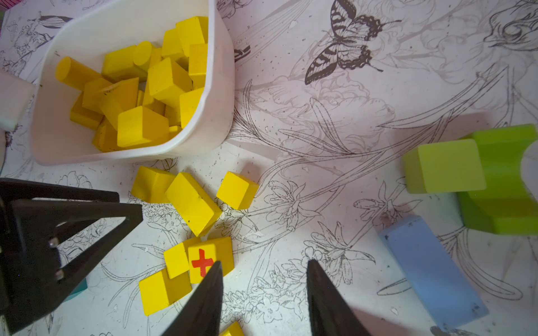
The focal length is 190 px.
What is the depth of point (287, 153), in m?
0.183
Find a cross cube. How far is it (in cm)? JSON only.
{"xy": [202, 260], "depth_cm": 16.3}
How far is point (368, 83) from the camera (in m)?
0.169
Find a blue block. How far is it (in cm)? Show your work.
Position in the image: (430, 270)
Endpoints: (412, 287), (452, 260)
Size in pixels = sqrt((452 - 412)^2 + (287 - 260)^2) = 48 px
Physical size ≈ 3.0 cm
Distance = focal length * physical size / size in pixels = 190 * 3.0 / 48 = 11.9 cm
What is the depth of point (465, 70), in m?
0.147
